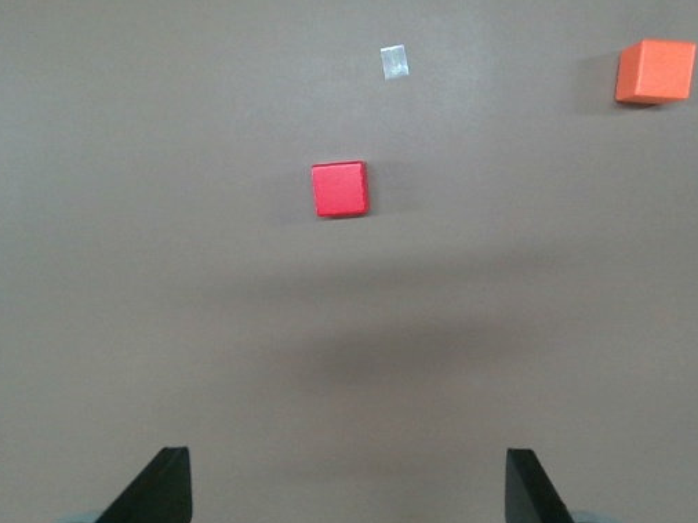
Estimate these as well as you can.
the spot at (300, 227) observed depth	568 mm
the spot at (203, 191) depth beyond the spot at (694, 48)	113 mm
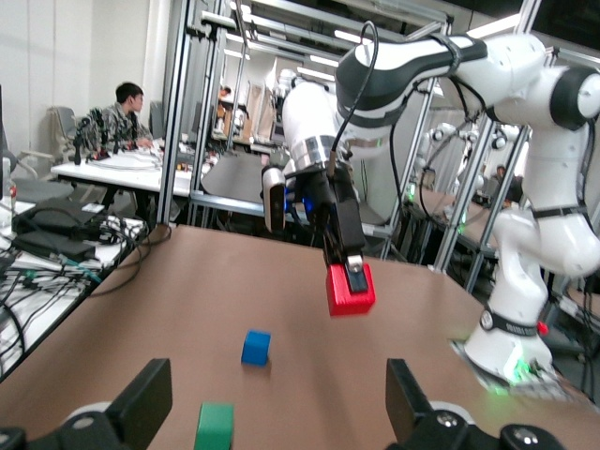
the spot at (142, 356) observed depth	696 mm
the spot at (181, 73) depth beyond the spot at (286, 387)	525 mm
